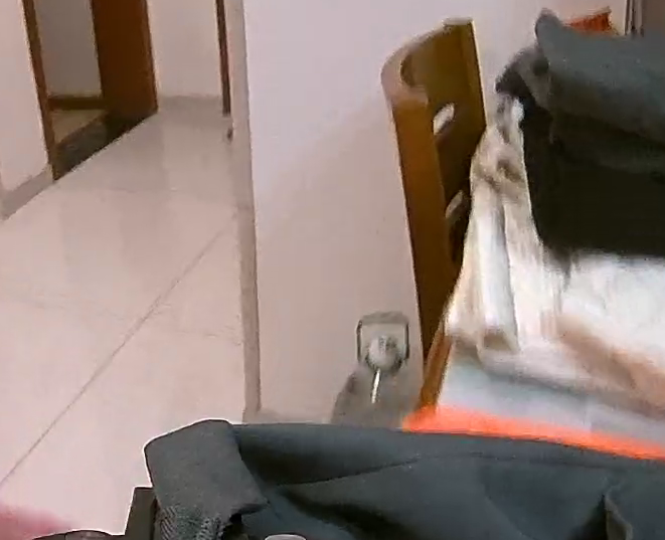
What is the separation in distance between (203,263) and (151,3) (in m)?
1.826

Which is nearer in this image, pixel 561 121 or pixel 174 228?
pixel 561 121

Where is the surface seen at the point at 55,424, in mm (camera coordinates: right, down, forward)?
(-629, 355, 1618)

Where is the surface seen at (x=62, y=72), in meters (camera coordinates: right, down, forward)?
(-1.361, -1.044, 3.638)

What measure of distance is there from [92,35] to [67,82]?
1.016 ft

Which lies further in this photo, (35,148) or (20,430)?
(35,148)

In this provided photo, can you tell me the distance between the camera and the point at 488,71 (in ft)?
3.558

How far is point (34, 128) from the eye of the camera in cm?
276.2

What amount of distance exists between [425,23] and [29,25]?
205.8 centimetres

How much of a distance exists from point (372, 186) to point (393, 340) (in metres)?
0.260

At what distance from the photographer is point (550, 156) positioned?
20.85 inches

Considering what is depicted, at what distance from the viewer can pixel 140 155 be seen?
10.236 feet

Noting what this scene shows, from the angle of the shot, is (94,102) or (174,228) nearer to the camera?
(174,228)

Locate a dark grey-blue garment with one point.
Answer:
[546,529]

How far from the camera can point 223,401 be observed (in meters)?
1.699

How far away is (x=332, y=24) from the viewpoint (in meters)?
1.134

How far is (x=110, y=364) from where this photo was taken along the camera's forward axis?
5.986ft

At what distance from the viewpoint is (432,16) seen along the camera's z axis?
3.555 feet
